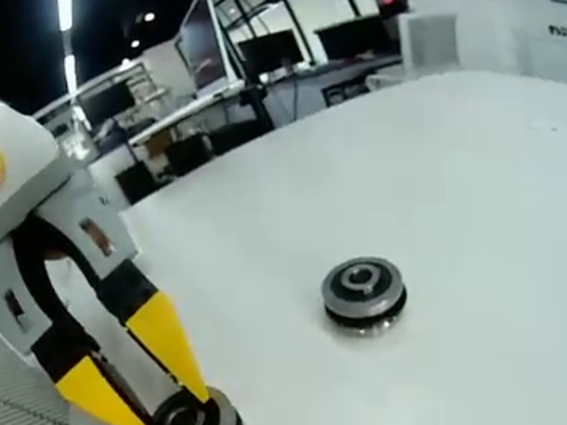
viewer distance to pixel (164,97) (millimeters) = 3801
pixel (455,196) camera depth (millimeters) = 251
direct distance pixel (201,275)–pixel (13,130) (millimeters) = 190
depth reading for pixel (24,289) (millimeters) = 106
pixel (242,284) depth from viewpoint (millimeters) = 224
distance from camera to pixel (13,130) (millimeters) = 84
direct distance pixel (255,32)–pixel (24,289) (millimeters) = 4381
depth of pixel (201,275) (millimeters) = 254
